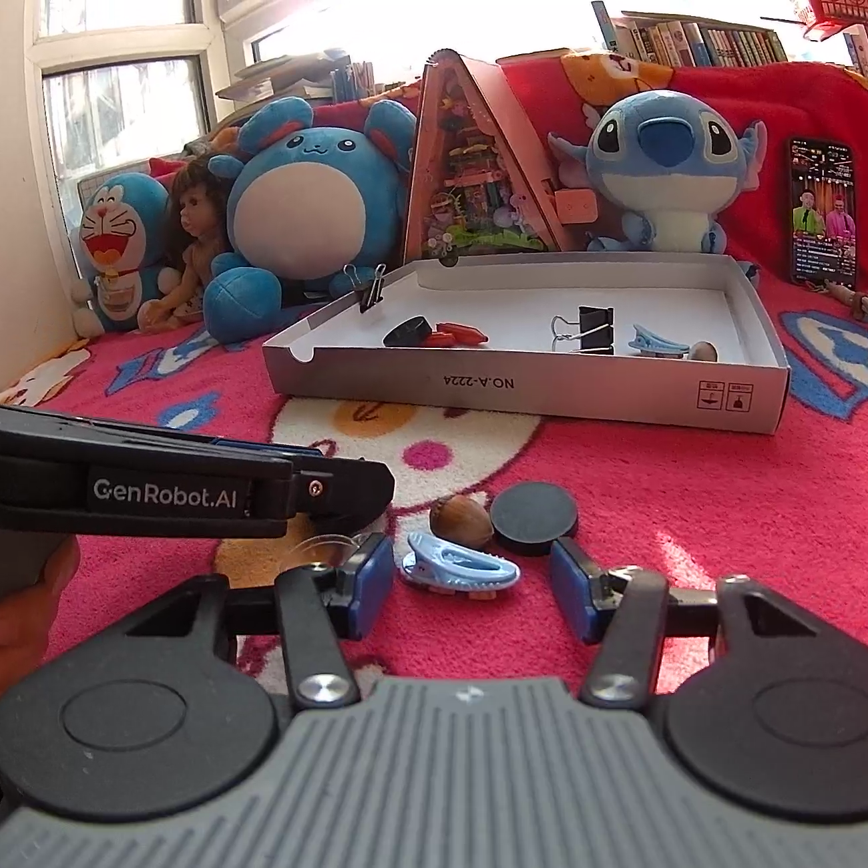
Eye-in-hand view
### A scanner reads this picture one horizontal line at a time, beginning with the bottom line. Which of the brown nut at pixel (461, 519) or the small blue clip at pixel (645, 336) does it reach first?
the brown nut

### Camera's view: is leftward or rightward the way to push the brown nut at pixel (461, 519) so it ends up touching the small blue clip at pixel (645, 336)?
rightward

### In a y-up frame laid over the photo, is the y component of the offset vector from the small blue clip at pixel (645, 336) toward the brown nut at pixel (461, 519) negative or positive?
negative

